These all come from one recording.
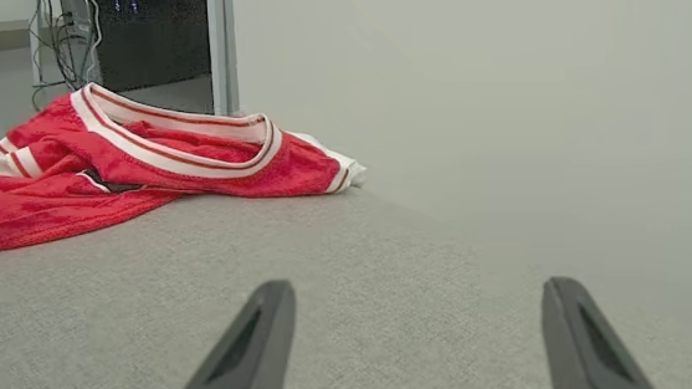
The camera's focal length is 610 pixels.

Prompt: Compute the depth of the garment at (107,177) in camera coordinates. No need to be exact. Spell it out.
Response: Forty-seven centimetres

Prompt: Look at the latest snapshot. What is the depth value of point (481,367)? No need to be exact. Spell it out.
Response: Twenty-eight centimetres

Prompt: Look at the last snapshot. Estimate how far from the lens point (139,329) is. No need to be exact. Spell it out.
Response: Thirty-two centimetres

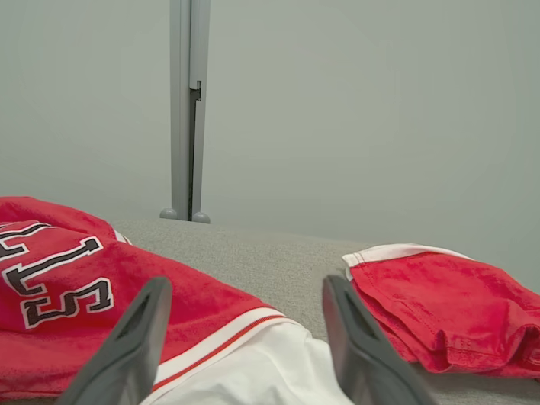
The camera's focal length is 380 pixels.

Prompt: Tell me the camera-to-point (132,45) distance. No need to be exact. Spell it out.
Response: Seventy-two centimetres

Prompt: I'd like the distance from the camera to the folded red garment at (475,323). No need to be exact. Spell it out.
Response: Twenty-eight centimetres

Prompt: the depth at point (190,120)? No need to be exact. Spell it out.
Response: Seventy-seven centimetres

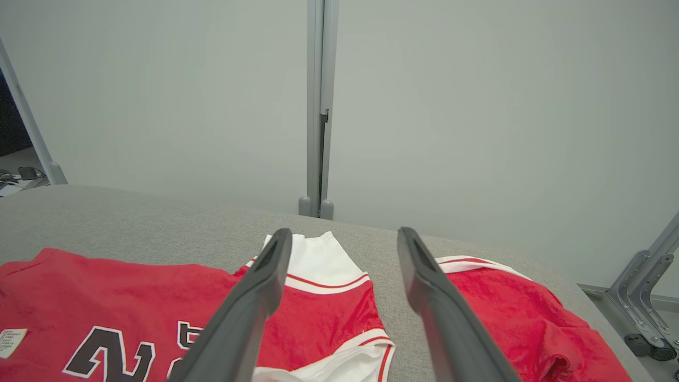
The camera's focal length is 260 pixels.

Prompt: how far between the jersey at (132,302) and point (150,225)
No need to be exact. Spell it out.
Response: Eighteen centimetres

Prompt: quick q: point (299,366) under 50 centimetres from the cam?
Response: Yep

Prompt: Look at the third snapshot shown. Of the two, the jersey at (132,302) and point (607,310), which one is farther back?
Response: Point (607,310)

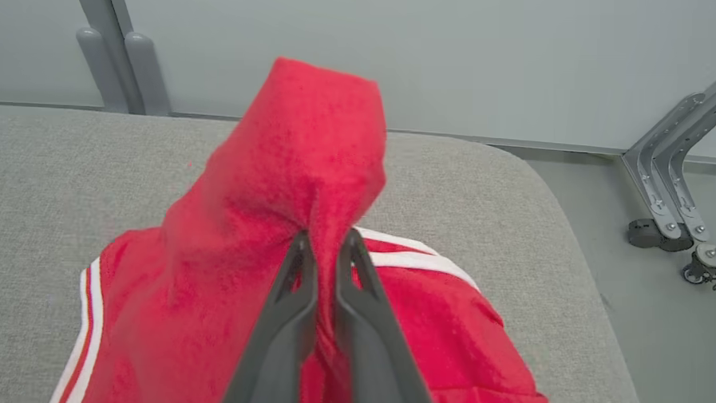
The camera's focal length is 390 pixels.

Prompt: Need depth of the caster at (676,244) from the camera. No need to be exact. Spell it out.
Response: Seventy-nine centimetres

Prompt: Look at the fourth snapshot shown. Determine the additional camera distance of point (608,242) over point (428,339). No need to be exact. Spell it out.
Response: Fifty-eight centimetres

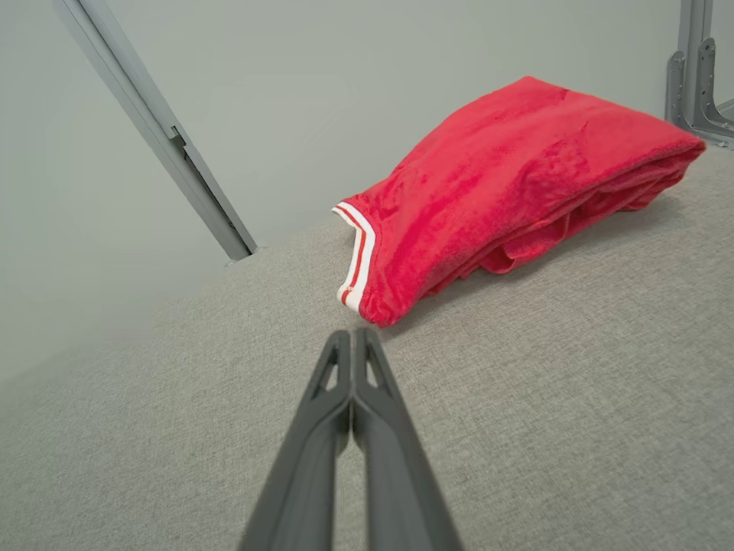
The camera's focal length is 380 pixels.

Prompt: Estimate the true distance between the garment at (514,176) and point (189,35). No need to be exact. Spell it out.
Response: Sixty-two centimetres

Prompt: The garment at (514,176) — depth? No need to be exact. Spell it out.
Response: Twenty-three centimetres

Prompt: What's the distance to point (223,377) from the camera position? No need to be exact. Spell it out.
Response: Twenty-six centimetres

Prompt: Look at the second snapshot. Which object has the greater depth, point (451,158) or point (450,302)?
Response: Point (451,158)

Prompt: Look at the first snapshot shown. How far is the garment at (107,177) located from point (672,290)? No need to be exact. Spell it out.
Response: Fifty-nine centimetres

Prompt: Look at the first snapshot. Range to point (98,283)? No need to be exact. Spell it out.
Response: Thirty-seven centimetres

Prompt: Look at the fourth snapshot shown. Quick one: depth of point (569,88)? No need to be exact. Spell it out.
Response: Seventy centimetres

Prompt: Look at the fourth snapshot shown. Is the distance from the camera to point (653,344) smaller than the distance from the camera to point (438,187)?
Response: Nope

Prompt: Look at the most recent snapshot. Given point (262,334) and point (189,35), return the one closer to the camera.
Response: Point (262,334)

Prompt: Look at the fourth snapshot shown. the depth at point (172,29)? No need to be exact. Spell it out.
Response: Fifty-six centimetres

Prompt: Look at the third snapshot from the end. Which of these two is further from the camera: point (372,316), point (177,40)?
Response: Point (177,40)

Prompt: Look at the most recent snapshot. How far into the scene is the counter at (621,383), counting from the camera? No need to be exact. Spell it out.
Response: Seventeen centimetres

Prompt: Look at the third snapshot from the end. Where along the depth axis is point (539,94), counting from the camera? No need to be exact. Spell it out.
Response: Fifty-nine centimetres

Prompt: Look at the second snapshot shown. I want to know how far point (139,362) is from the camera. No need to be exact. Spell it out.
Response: Eight centimetres

